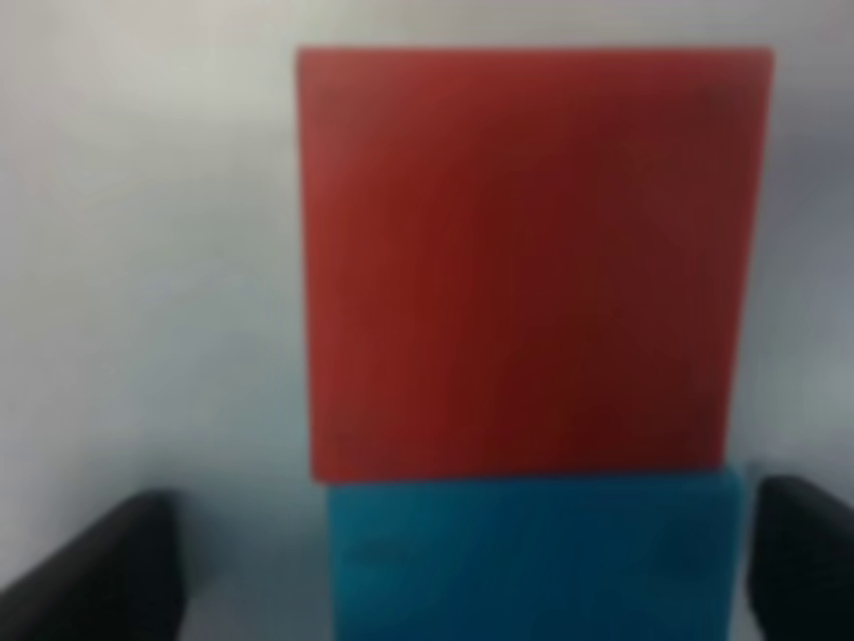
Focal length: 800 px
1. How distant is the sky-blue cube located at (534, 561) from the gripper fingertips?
14 mm
